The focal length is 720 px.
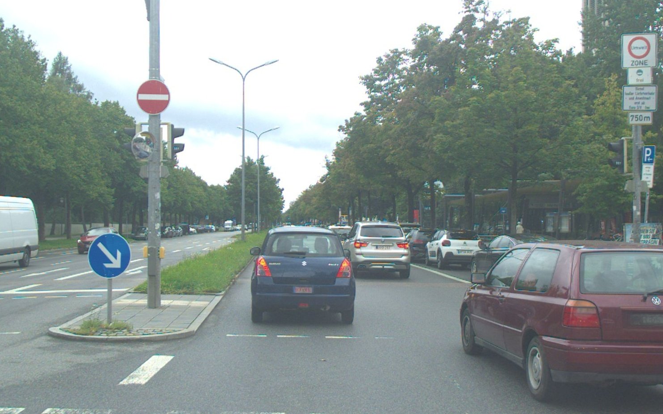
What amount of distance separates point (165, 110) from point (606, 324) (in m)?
8.89

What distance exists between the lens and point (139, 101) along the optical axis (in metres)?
12.5

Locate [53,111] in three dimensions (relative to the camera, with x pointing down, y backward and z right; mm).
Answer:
(-6912, -54403, -21069)

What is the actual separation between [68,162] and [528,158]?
30.9 m

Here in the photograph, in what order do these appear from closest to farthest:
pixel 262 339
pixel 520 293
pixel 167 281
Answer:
pixel 520 293 → pixel 262 339 → pixel 167 281

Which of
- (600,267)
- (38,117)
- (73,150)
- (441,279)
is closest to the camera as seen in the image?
(600,267)

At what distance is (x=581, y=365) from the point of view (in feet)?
18.7

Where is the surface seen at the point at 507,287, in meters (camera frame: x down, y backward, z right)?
(0.83, -7.87, 1.90)

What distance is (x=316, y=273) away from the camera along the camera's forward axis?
10.8 meters

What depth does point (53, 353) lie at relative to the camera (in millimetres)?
8324

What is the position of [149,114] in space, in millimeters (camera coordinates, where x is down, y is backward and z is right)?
(-1536, -12559, -3183)

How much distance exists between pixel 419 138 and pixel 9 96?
78.3 ft

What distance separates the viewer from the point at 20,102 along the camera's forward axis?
41.4m

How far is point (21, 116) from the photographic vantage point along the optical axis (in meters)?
39.7

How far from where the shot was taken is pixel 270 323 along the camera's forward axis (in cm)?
1111

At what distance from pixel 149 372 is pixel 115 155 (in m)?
71.1

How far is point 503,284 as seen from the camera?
797 cm

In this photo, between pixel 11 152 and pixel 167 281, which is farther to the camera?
pixel 11 152

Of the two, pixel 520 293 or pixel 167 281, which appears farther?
pixel 167 281

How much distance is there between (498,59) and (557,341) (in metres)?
23.6

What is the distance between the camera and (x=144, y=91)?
494 inches

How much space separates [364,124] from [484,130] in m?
20.5

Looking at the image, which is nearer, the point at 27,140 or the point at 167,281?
the point at 167,281
